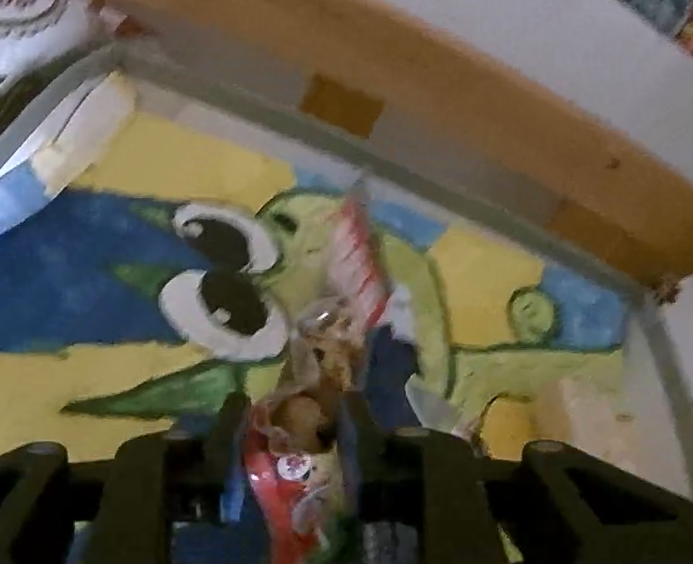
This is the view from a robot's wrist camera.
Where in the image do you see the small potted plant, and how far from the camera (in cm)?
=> not in this picture
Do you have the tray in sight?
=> yes
